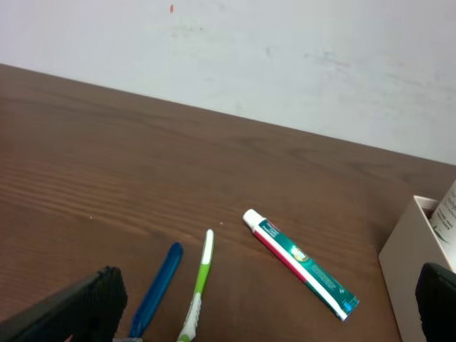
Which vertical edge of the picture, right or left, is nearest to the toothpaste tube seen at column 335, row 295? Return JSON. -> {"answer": "right"}
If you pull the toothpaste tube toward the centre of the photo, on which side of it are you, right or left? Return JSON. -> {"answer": "left"}
